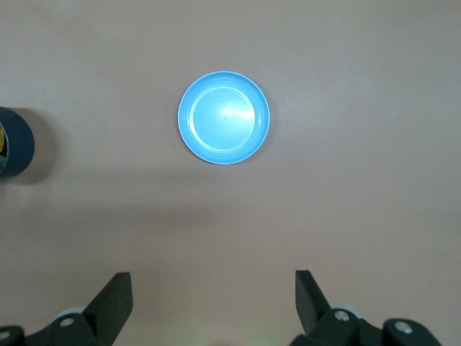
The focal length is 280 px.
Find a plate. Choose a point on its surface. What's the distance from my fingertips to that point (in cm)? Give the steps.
Where the fingertips would meet: pixel (213, 275), depth ≈ 16.4 cm
Plate: pixel (223, 113), depth ≈ 61.8 cm
Ahead = object depth - fingertip depth = 61.8 - 16.4 = 45.4 cm
Right of the fingertips ≈ -0.8 cm
Down from the fingertips ≈ -19.4 cm
Distance = √(ahead² + right² + down²) = √(45.4² + (-0.8)² + (-19.4)²) = 49.4 cm
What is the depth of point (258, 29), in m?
0.599
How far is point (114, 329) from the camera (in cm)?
12.7
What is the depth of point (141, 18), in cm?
59.4
